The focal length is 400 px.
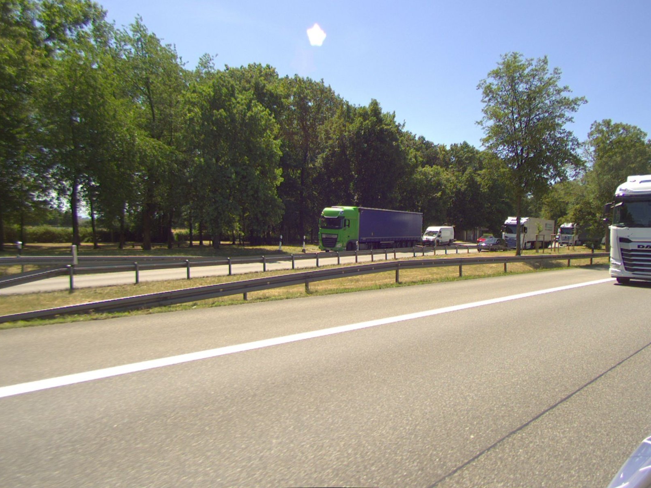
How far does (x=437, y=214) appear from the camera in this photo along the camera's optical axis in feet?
204

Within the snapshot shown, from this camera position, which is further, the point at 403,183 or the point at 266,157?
the point at 403,183

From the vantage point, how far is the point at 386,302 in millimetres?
9496

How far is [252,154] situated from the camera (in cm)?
2958

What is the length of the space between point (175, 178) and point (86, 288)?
1722cm

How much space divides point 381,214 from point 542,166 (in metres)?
14.8

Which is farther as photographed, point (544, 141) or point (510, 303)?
point (544, 141)

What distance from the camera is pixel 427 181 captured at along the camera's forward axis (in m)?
59.4

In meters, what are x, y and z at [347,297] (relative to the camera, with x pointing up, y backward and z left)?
(-1.30, -10.27, -0.57)

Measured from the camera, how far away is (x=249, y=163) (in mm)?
30632

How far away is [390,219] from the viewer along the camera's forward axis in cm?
3964

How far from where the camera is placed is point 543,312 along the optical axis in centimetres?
815

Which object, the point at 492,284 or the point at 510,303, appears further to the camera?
the point at 492,284

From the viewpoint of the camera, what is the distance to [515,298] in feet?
33.2

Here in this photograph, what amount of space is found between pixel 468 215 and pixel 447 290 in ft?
205

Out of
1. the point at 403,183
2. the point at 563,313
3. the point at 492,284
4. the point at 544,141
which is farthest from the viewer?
the point at 403,183

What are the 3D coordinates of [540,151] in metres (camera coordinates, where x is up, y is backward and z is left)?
(6.14, -27.51, -14.85)

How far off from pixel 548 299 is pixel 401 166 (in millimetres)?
40171

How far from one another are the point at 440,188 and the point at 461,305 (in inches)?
2072

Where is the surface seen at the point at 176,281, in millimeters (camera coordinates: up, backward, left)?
(-1261, -14284, 5215)

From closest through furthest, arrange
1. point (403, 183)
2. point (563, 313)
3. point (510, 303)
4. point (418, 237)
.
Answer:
point (563, 313)
point (510, 303)
point (418, 237)
point (403, 183)

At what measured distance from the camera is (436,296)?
10.4m

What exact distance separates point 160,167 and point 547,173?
27.6m
